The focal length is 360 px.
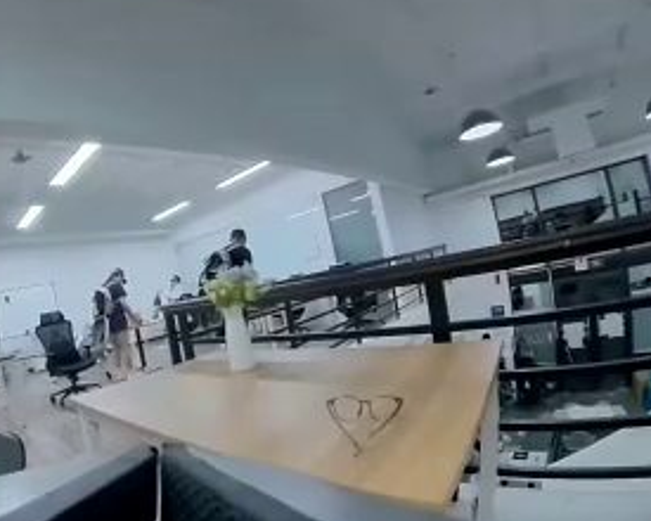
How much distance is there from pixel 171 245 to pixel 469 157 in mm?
5211

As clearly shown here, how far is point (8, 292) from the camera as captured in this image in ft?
12.687

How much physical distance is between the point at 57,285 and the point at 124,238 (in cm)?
135.0

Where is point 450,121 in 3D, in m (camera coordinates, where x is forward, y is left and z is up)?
(5.835, -2.058, 2.109)

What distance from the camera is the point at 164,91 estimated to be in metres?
2.221

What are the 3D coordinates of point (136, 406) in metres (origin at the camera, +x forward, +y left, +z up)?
(0.875, 0.509, -0.430)

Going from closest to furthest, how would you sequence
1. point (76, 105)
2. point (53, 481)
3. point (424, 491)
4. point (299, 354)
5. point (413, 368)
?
point (53, 481) < point (424, 491) < point (413, 368) < point (299, 354) < point (76, 105)

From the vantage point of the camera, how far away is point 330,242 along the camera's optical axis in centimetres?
563.2

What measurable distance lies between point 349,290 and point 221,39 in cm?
255.7

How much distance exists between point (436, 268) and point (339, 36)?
11.098 ft

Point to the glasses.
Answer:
(361, 415)

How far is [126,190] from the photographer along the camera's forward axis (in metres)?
4.865

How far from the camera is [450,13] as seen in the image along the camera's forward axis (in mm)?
3722

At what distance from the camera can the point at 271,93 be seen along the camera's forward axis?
3.256 meters

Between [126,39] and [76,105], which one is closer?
[76,105]

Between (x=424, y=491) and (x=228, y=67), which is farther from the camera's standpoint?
(x=228, y=67)

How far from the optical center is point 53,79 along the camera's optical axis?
151.3cm

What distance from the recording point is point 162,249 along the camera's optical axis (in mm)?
5278
